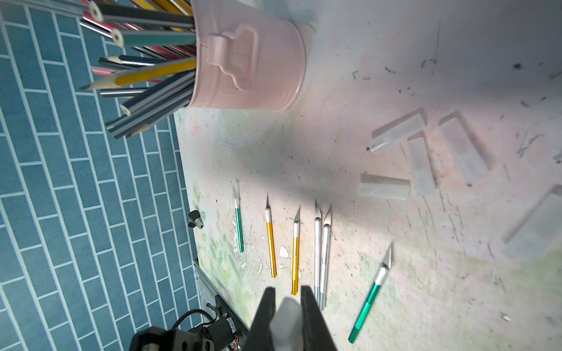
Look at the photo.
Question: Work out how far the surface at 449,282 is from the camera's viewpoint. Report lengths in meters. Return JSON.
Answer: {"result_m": 0.154}

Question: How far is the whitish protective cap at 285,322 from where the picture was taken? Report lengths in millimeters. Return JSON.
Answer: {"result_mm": 73}

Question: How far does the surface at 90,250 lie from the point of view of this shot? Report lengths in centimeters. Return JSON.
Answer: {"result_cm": 54.4}

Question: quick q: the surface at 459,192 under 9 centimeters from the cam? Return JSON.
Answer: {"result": false}

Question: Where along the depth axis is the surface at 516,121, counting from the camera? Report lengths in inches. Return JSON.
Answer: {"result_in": 4.5}

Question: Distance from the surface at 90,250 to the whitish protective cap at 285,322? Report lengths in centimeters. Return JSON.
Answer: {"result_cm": 72.3}

